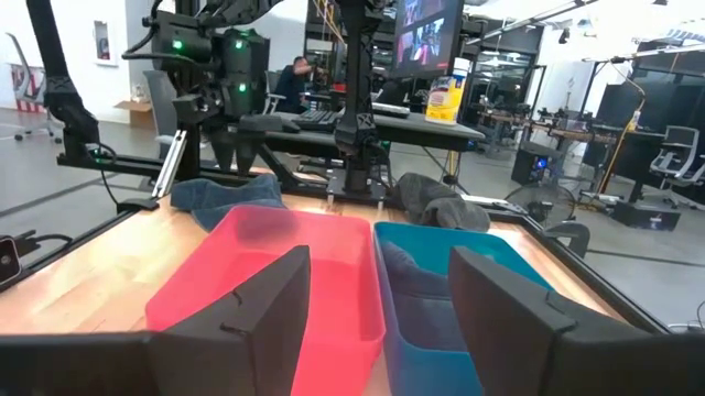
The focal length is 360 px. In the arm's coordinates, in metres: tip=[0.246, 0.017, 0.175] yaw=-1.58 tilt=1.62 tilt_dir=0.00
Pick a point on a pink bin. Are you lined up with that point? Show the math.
Pink bin: at (336, 286)
Going straight down, the gripper lands: below the picture
Error right in the picture: about -0.002 m
Error up in the picture: about 0.304 m
Picture right, in the arm's axes = (cos(yaw), sin(yaw)) = (cos(-1.58), sin(-1.58)) = (-0.009, -1.000)
Picture up, in the arm's axes = (-sin(yaw), cos(yaw)) = (1.000, -0.009)
Move = error right * picture right + error up * picture up = -0.002 * (-0.009, -1.000) + 0.304 * (1.000, -0.009) = (0.304, -0.001) m
New position = tip + move = (0.246, 0.017) + (0.304, -0.001) = (0.550, 0.016) m
Length of the move = sqrt(0.304^2 + (-0.001)^2) = 0.304 m
Lined up (within 0.02 m)? 0.304 >= 0.02, so no
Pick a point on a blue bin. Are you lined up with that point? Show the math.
Blue bin: at (427, 369)
Going straight down, the gripper lands: below the picture
Error right in the picture: about 0.069 m
Error up in the picture: about 0.120 m
Picture right, in the arm's axes = (cos(yaw), sin(yaw)) = (cos(-1.58), sin(-1.58)) = (-0.009, -1.000)
Picture up, in the arm's axes = (-sin(yaw), cos(yaw)) = (1.000, -0.009)
Move = error right * picture right + error up * picture up = 0.069 * (-0.009, -1.000) + 0.120 * (1.000, -0.009) = (0.119, -0.070) m
New position = tip + move = (0.246, 0.017) + (0.119, -0.070) = (0.365, -0.053) m
Length of the move = sqrt(0.119^2 + (-0.070)^2) = 0.138 m
Lined up (within 0.02 m)? 0.138 >= 0.02, so no
